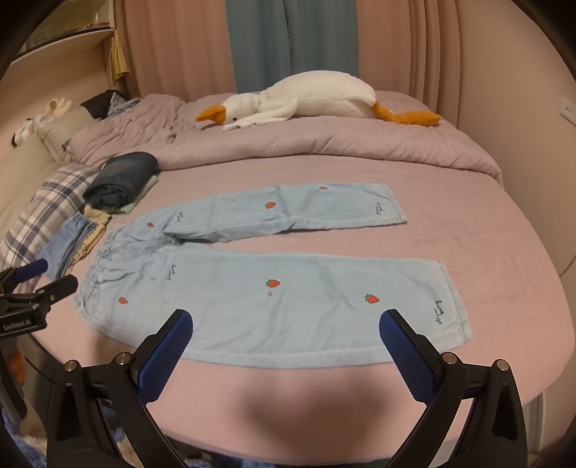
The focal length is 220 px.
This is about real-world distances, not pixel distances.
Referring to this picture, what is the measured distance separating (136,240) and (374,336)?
47.8 cm

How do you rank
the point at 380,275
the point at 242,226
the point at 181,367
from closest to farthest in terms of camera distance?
the point at 181,367, the point at 380,275, the point at 242,226

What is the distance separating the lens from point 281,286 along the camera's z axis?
0.959 feet

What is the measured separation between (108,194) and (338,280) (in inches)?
24.68

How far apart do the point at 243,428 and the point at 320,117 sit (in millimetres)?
774

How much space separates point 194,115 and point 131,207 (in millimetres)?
678

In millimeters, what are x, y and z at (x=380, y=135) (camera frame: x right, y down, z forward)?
(260, -317, 532)

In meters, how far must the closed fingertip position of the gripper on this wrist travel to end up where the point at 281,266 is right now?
0.190

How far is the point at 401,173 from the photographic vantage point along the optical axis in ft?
1.574

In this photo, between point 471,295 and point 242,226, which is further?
point 242,226

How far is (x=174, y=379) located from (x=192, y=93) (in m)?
1.532

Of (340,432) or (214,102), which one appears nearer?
(340,432)

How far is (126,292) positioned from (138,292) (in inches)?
1.16

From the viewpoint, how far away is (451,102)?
0.863 m

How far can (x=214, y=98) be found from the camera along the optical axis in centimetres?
95.6

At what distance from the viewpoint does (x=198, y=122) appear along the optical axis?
0.813 metres

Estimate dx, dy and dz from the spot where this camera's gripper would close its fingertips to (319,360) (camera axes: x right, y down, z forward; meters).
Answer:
(0.032, 0.087, 0.086)

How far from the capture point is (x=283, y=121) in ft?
2.048

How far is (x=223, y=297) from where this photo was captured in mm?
286

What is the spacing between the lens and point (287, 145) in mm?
566

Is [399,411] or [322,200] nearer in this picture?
[399,411]

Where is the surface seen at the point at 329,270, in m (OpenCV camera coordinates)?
(0.058, 0.034, 0.308)

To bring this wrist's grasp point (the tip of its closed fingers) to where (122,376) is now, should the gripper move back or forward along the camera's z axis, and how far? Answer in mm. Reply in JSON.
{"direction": "back", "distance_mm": 81}

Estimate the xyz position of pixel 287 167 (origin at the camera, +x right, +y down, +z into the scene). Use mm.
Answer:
(-3, -202, 542)

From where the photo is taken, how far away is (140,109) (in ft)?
2.740

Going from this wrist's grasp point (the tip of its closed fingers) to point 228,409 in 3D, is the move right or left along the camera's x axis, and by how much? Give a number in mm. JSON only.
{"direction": "left", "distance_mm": 69}

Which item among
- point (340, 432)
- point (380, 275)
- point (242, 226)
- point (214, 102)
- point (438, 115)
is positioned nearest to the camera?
point (340, 432)
